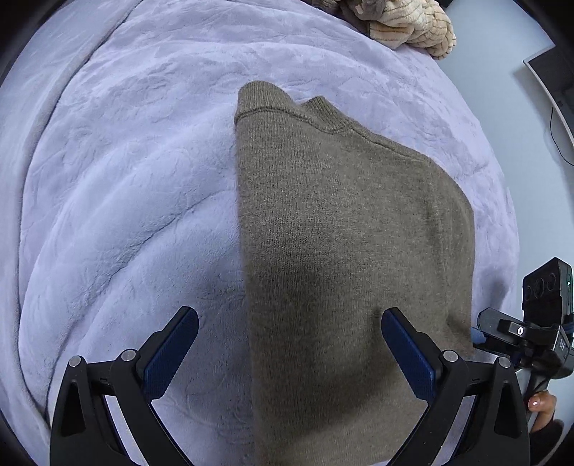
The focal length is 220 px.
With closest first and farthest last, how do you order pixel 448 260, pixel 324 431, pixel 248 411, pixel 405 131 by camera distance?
1. pixel 324 431
2. pixel 248 411
3. pixel 448 260
4. pixel 405 131

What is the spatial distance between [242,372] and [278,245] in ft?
0.294

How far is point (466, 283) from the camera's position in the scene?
154mm

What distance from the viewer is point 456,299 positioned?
148 mm

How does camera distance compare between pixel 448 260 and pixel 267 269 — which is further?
pixel 448 260

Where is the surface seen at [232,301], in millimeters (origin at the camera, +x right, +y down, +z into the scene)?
(-35, 36, 130)

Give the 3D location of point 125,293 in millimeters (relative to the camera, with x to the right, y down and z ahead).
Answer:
(-103, 32, 108)

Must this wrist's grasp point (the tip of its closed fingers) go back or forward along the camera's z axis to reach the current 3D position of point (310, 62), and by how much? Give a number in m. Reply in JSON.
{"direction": "forward", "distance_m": 0.021}

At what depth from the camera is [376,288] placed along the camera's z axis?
0.117m

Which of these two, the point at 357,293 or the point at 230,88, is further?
the point at 230,88

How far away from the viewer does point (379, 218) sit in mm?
126

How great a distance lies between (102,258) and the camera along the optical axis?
103 mm

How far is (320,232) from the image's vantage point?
0.363 feet

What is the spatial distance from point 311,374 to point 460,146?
29.8 centimetres

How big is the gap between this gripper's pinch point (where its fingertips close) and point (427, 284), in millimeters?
100

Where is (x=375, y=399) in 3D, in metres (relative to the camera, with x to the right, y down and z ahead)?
(0.060, 0.108, 0.115)

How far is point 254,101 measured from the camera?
0.112 meters

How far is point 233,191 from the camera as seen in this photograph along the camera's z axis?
13.5cm

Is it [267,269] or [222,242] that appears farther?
[222,242]

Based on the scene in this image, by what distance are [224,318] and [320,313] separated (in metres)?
0.061

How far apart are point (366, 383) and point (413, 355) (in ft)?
0.196

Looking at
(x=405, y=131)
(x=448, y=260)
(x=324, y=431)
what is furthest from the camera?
(x=405, y=131)

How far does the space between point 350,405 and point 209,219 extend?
0.484 feet

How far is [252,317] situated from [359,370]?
7.2 centimetres

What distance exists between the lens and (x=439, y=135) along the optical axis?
0.189m

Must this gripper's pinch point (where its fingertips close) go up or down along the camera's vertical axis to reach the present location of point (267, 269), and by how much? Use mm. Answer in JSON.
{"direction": "up", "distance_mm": 22}

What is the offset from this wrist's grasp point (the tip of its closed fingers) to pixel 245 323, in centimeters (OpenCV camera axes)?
(-2.7, 1.6, 0.0)
